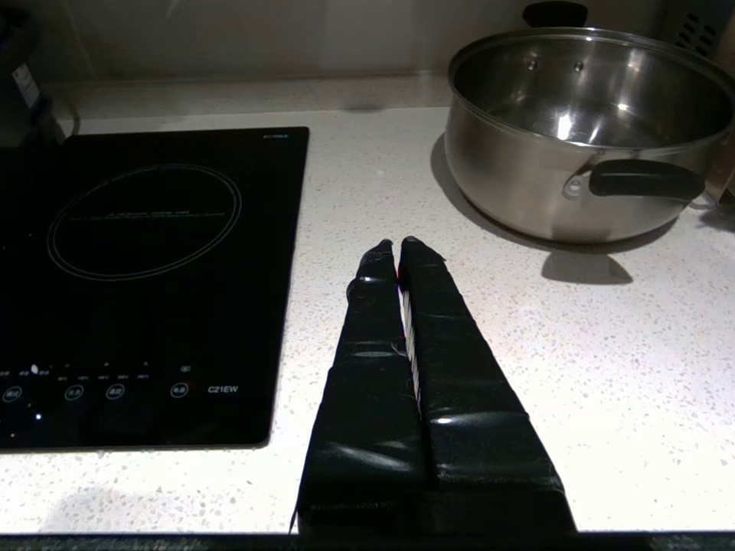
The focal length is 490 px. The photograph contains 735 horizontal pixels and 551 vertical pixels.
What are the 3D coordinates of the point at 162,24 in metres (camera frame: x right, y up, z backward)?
(-0.248, 0.304, -0.596)

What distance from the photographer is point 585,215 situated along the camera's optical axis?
411mm

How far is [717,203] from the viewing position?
0.490m

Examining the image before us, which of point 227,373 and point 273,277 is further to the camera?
point 273,277

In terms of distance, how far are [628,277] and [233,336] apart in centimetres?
33.6

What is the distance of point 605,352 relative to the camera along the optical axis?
370mm

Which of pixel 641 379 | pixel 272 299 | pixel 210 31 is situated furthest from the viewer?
pixel 210 31

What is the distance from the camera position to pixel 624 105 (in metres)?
0.521

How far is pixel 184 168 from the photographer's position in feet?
1.830

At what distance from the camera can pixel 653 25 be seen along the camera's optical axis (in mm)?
597

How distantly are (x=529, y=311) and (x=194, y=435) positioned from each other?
0.882ft

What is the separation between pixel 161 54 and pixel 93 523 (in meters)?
0.548

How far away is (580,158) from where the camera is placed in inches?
14.79

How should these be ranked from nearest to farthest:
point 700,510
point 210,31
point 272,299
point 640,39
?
point 700,510 < point 272,299 < point 640,39 < point 210,31

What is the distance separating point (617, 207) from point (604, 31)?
0.770ft

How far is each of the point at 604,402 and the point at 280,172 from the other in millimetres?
391

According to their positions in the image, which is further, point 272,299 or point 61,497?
point 272,299

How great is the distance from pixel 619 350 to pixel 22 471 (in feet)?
1.389

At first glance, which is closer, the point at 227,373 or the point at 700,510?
the point at 700,510

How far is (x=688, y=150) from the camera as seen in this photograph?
36.8cm

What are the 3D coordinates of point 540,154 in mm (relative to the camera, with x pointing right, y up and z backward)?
(136, 94, -388)

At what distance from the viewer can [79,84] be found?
640 millimetres

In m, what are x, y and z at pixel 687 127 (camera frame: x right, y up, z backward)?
(0.304, 0.141, -0.468)
